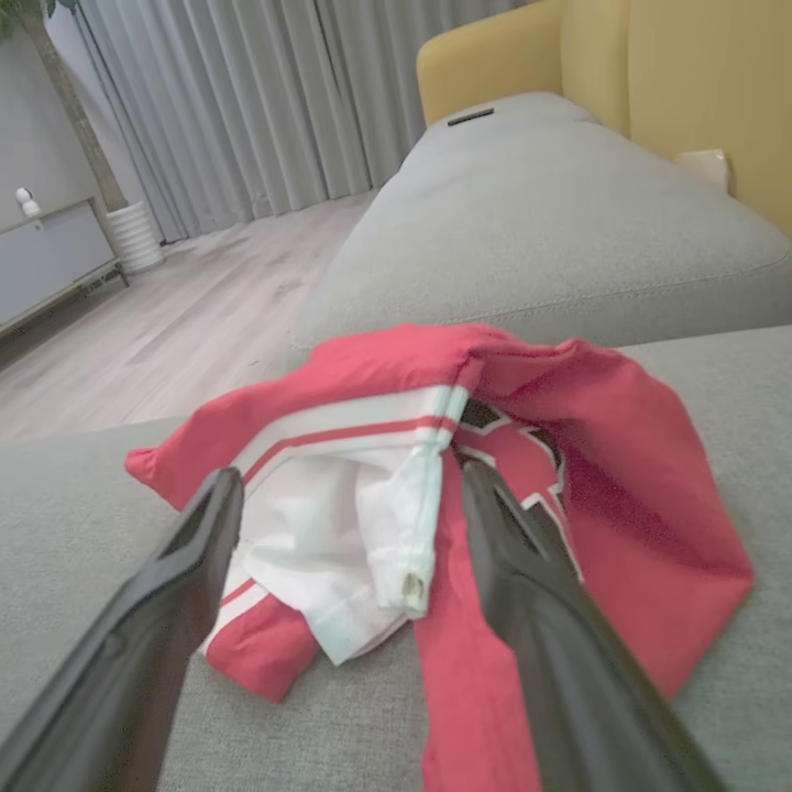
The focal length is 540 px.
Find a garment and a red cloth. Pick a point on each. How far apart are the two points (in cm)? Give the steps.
Garment: pixel (336, 436), depth: about 19.3 cm
Red cloth: pixel (653, 540), depth: about 18.9 cm
Gap across the image: about 11.8 cm
Depth gap = 19.3 - 18.9 = 0.4 cm
Straight-line distance = sqrt(gap across the image^2 + depth gap^2) = sqrt(11.8^2 + 0.4^2) = 11.8 cm
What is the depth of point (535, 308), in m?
0.537
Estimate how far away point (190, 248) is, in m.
3.577
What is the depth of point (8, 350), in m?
2.582
